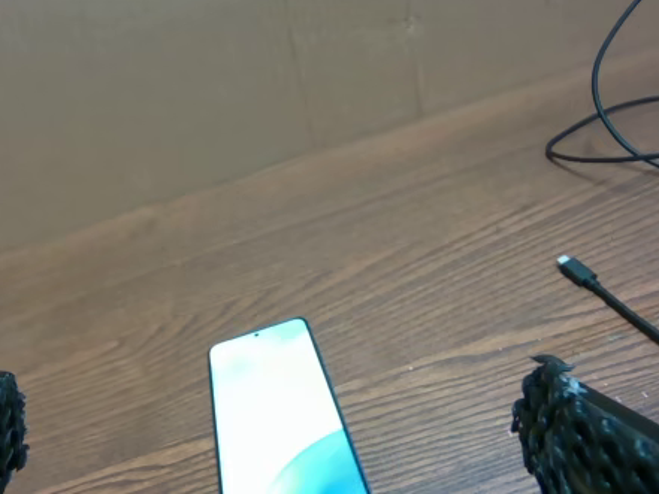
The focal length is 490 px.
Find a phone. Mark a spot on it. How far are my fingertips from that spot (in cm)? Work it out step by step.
Where the fingertips would meet: pixel (253, 398), depth ≈ 9.5 cm
Phone: pixel (284, 444), depth ≈ 27.4 cm
Forward = object depth - fingertip depth = 27.4 - 9.5 = 17.9 cm
Right of the fingertips ≈ 1.6 cm
Down from the fingertips ≈ 9.0 cm
Distance = sqrt(forward^2 + right^2 + down^2) = sqrt(17.9^2 + 1.6^2 + 9.0^2) = 20.1 cm
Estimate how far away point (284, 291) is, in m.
0.399
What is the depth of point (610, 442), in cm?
7.1
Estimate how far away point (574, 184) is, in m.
0.419
